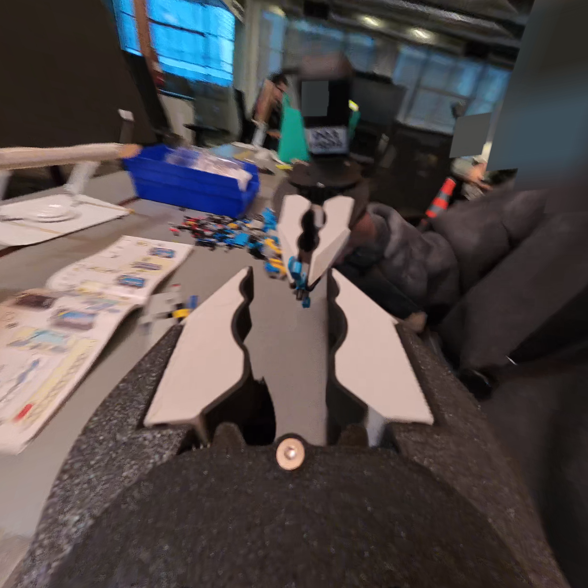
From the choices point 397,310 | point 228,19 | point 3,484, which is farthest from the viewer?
point 228,19

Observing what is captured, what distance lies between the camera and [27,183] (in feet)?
6.42

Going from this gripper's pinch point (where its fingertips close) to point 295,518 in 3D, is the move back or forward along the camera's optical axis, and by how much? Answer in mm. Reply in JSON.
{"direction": "back", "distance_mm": 110}

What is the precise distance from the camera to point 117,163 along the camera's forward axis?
2.36 metres

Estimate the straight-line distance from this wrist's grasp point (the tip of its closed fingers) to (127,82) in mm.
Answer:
642

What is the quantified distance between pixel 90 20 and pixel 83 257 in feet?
1.40

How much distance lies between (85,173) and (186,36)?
6814 millimetres

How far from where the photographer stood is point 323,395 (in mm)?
286

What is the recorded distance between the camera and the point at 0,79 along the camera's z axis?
333 mm

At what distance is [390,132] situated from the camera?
1446 mm

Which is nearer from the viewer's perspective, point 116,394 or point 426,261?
point 116,394

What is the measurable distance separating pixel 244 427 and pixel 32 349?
23.2 centimetres

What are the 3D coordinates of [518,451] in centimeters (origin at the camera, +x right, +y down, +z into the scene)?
(21.8, 15.3, 24.0)

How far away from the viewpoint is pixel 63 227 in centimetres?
45.6

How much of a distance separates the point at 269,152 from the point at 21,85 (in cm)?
130.6

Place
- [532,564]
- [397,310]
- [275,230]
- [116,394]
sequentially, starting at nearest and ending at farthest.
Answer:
[532,564]
[116,394]
[397,310]
[275,230]

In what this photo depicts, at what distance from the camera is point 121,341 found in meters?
0.29

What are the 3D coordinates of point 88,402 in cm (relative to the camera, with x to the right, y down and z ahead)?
(-19.3, 10.2, 23.2)

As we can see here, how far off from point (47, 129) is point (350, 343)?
0.57 m

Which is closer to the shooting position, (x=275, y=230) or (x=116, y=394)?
(x=116, y=394)

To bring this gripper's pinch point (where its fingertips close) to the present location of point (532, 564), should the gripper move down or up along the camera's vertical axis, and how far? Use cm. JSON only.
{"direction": "down", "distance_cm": 6.0}

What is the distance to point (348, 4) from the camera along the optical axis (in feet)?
14.63

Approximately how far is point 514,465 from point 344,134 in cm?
35.7

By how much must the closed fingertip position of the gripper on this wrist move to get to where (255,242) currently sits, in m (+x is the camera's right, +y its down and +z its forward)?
(-0.085, -0.100, 0.396)

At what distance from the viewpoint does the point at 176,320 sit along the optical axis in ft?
0.61

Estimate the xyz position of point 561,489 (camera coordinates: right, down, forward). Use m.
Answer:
(0.214, 0.156, 0.197)

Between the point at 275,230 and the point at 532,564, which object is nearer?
the point at 532,564
